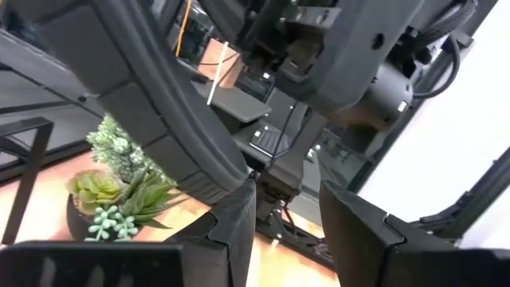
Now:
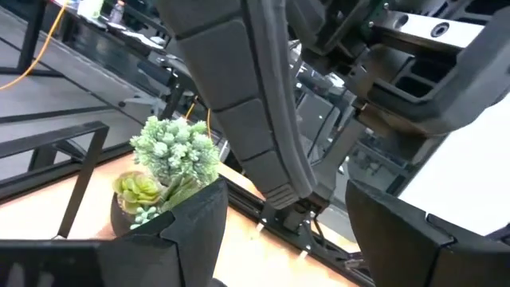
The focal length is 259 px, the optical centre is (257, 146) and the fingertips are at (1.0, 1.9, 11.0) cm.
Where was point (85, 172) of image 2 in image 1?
[30, 173]
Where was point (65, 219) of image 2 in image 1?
[10, 224]
